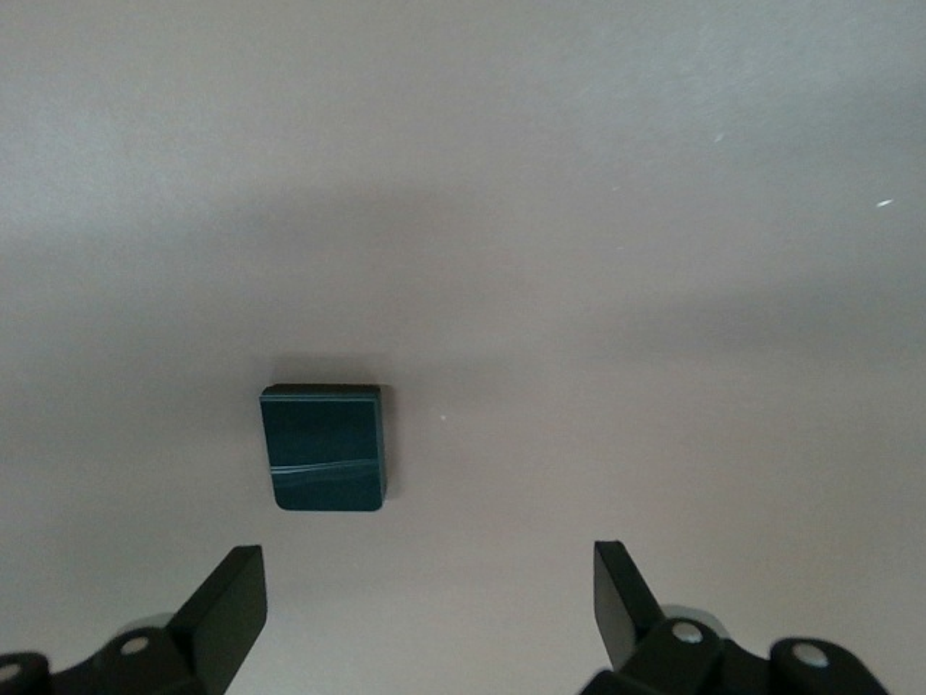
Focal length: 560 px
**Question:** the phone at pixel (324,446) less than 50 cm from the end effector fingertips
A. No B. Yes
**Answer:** B

